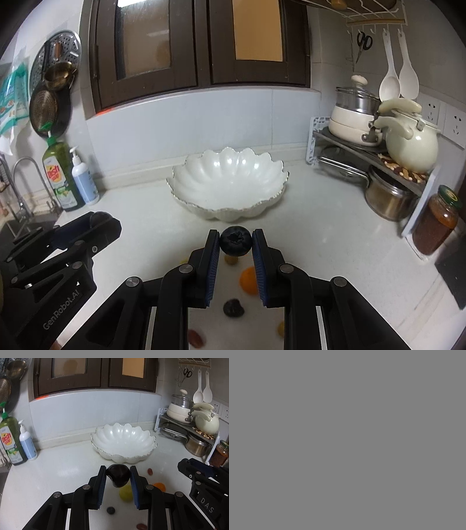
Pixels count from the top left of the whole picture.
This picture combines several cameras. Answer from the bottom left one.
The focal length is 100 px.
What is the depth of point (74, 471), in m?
0.333
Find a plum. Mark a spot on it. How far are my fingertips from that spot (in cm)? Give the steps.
Where the fingertips would meet: at (117, 469), depth ≈ 13.1 cm
Plum: at (118, 475), depth ≈ 10.8 cm
Ahead = object depth - fingertip depth = 10.8 - 13.1 = -2.3 cm
Right of the fingertips ≈ 0.1 cm
Down from the fingertips ≈ 0.1 cm
Distance = √(ahead² + right² + down²) = √((-2.3)² + 0.1² + 0.1²) = 2.3 cm
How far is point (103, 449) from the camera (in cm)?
43.4
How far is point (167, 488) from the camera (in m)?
0.286
